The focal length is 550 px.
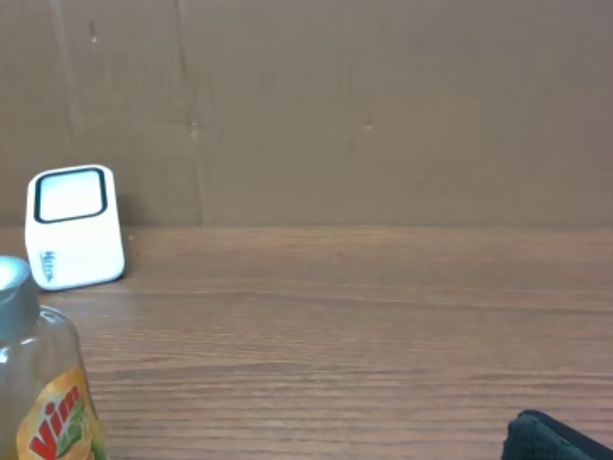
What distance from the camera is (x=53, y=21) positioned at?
0.569 meters

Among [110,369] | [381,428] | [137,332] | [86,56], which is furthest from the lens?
[86,56]

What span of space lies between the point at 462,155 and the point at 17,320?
1.610ft

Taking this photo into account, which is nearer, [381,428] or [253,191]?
[381,428]

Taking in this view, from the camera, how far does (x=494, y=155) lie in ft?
1.944

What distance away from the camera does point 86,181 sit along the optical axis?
0.554 meters

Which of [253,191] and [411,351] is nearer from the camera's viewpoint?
[411,351]

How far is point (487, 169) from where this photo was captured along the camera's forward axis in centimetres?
59.9

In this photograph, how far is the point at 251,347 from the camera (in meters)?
0.428

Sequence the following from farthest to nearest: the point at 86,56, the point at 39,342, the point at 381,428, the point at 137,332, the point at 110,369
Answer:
the point at 86,56
the point at 137,332
the point at 110,369
the point at 381,428
the point at 39,342

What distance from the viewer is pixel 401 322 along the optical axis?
45.8 centimetres

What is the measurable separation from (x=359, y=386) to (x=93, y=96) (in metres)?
0.439

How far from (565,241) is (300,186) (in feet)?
0.911

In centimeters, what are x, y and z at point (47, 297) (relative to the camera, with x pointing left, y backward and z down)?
(25.1, -50.3, 6.5)

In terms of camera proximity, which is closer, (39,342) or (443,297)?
(39,342)

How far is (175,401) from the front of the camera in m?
0.371

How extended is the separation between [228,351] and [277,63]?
0.308 meters

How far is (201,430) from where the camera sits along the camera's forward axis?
13.64 inches

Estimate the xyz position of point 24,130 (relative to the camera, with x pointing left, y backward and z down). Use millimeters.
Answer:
(341, -626, -121)

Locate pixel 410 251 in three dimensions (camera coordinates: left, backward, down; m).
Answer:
(-0.104, -0.573, 0.023)

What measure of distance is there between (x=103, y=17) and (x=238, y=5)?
0.148 meters

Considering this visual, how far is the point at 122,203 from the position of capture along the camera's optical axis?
653 millimetres

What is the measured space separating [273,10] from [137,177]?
0.247m
